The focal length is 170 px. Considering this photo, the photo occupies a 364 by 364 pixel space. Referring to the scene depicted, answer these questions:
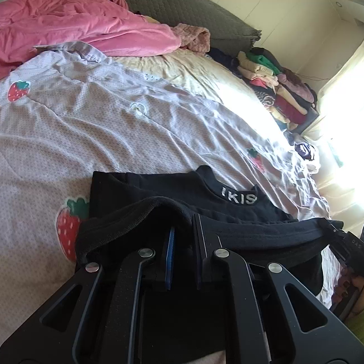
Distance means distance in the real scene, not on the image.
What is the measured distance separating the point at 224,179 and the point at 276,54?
2.425 m

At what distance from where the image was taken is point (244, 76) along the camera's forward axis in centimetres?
136.4

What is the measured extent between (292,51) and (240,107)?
2.102 meters

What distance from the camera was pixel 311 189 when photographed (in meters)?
0.559

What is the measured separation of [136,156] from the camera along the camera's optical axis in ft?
0.764

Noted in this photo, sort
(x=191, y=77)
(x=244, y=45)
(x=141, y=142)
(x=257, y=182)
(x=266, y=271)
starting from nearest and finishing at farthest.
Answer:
(x=266, y=271) < (x=141, y=142) < (x=257, y=182) < (x=191, y=77) < (x=244, y=45)

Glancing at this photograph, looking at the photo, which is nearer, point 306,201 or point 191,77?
point 306,201

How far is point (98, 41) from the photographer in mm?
379

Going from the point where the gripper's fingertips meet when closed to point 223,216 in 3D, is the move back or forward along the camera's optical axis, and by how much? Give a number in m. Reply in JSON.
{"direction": "forward", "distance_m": 0.102}

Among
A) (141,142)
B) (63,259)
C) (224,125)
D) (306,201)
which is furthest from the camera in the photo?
(306,201)

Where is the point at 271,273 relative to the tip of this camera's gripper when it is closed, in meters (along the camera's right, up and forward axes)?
(0.038, -0.007, -0.072)

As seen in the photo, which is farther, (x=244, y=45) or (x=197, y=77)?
(x=244, y=45)

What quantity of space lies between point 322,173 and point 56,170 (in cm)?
207.9

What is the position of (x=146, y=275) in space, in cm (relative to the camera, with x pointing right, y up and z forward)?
(-1.5, -3.9, 6.3)

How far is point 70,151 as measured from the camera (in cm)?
18.8

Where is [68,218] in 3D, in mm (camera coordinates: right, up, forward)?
(-119, -38, 149)

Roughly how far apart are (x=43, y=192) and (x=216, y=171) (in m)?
0.269

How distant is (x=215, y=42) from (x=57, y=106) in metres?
1.777

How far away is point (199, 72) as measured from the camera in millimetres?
756

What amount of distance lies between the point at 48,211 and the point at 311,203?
0.655 meters

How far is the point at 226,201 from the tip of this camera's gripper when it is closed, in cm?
14.9

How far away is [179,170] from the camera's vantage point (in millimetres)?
264

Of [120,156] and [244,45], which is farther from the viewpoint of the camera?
[244,45]

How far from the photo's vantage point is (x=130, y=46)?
47.8 cm

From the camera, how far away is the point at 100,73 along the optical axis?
30.7 cm

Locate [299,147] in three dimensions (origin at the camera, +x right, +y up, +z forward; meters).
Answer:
(1.109, 0.315, 1.326)

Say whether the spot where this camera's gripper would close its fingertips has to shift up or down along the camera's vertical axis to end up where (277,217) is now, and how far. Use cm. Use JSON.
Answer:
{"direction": "down", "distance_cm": 4.4}
